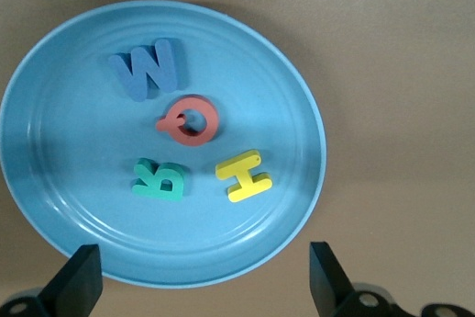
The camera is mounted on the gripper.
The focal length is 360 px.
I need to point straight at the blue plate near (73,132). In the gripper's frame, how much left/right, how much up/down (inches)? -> left 3.5 inches, then up 1.7 inches
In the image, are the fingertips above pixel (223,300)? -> yes
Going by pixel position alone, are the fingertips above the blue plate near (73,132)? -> no
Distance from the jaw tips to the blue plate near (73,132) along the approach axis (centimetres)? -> 7.0 centimetres
